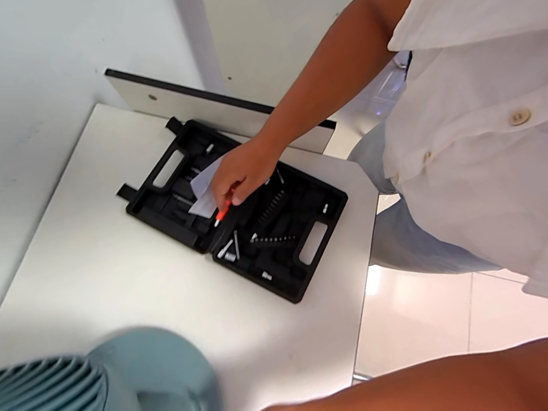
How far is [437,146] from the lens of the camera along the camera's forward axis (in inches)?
8.78

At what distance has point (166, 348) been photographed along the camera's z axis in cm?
40.0

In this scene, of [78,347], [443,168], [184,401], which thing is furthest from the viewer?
[78,347]

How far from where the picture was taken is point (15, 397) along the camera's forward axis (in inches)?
8.14

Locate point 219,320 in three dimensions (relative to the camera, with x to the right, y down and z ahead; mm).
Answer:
(-100, 210, 452)

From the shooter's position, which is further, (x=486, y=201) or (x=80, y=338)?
(x=80, y=338)

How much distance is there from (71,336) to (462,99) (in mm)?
593

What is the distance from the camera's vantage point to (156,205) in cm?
44.9

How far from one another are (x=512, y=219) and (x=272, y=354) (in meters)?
0.384

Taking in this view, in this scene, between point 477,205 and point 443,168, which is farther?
point 443,168

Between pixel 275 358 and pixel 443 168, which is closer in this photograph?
pixel 443 168

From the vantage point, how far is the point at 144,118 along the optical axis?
51.4 centimetres

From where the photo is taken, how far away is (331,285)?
1.583ft

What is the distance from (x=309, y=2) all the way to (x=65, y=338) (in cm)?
86.2

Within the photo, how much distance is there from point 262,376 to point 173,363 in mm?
141

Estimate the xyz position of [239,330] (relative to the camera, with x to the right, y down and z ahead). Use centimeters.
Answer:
(-6.2, 22.3, 44.3)

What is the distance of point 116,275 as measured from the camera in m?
0.446

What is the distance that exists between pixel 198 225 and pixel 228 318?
7.13 inches

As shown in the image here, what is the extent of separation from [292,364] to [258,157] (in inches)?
13.41

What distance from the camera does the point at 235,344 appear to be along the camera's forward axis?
42.5 centimetres

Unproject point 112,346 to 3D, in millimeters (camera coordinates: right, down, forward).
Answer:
(-248, 217, 380)

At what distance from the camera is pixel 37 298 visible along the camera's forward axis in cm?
40.4

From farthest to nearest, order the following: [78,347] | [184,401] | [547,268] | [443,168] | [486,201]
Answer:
1. [78,347]
2. [184,401]
3. [443,168]
4. [486,201]
5. [547,268]
